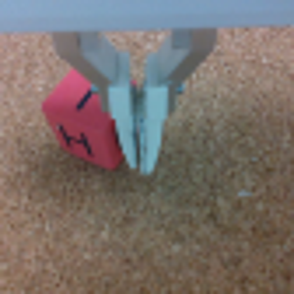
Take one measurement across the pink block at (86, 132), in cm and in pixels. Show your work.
True span: about 4.5 cm
Edges: (58, 84), (106, 165)
Apparent span = sqrt((106 - 58)^2 + (165 - 84)^2) = 94 px
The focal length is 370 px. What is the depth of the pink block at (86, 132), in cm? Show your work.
Distance from the camera = focal length * true span / apparent span = 370 * 4.5 / 94 = 17.7 cm
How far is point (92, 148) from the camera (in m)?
0.178
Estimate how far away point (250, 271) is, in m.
0.165
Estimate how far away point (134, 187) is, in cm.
18.8
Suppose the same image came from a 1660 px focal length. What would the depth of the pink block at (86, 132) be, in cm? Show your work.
Distance from the camera = focal length * true span / apparent span = 1660 * 4.5 / 94 = 79.5 cm
